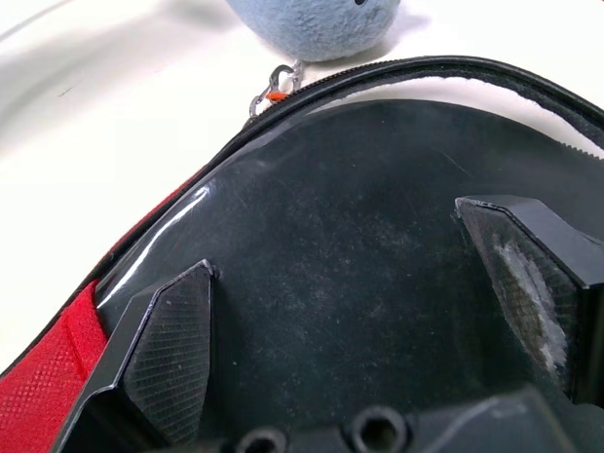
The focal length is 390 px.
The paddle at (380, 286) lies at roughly four inches from the camera.
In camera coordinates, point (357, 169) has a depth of five inches.
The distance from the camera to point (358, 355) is four inches.
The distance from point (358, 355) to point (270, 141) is three inches.
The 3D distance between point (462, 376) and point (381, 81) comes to three inches.
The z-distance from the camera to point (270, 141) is five inches.
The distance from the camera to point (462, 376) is four inches.
